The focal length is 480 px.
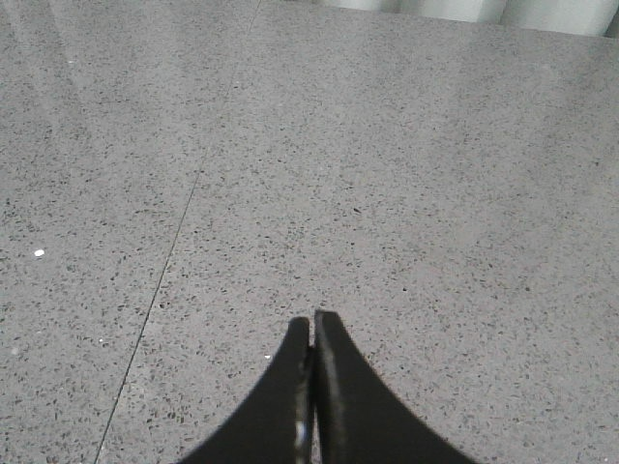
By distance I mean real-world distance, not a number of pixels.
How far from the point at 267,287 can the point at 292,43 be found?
328 mm

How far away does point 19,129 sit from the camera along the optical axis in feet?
1.264

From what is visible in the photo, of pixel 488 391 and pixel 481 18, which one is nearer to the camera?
pixel 488 391

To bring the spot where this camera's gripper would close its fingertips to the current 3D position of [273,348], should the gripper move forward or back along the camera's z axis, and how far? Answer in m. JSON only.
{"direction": "forward", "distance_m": 0.156}

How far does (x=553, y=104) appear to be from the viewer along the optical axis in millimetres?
484

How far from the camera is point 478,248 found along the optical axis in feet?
1.112

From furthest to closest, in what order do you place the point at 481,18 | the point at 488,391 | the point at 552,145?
the point at 481,18, the point at 552,145, the point at 488,391

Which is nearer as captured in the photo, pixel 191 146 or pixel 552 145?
pixel 191 146

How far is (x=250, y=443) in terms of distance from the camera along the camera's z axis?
66 mm

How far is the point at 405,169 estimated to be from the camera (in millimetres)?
393

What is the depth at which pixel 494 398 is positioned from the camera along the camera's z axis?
0.866 ft

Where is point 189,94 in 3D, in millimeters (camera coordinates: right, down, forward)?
(-108, -117, 440)

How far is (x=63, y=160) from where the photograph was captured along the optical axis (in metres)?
0.363

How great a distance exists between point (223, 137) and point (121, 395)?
223 millimetres

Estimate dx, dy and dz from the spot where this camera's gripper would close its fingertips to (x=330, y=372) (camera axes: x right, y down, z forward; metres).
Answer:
(0.001, -0.005, -0.031)

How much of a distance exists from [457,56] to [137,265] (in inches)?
16.51

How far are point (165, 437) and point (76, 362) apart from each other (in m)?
0.066

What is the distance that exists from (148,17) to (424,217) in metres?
0.390

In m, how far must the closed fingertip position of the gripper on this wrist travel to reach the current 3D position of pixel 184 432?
0.155

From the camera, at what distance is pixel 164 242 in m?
0.318

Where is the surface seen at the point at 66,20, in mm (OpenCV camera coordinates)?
(-257, -214, 514)

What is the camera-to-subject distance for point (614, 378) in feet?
0.915

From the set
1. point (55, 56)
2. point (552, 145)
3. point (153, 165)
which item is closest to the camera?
point (153, 165)

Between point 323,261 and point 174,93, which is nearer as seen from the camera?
point 323,261

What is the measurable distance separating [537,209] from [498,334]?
0.424 ft

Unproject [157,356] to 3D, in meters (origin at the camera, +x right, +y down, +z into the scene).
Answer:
(-0.082, 0.075, 0.264)

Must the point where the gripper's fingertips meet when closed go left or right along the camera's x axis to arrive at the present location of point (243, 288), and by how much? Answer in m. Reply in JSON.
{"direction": "left", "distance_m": 0.043}
